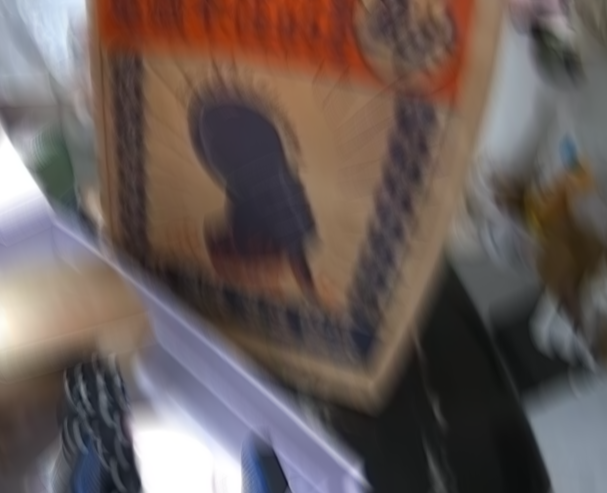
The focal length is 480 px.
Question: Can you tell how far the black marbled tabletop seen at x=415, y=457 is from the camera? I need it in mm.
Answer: Approx. 215mm

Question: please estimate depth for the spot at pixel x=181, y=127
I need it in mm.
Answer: Approx. 188mm

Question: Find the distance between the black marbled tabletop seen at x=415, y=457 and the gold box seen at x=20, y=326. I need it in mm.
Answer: Approx. 189mm

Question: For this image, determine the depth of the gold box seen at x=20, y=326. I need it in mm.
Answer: Approx. 151mm

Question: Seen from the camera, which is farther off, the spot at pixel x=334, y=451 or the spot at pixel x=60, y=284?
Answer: The spot at pixel x=60, y=284

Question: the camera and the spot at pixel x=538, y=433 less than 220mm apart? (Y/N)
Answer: N

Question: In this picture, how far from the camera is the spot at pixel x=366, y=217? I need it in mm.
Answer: Approx. 184mm

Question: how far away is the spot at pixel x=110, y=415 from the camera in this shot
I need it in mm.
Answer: Approx. 143mm

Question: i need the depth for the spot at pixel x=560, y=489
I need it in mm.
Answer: Approx. 486mm

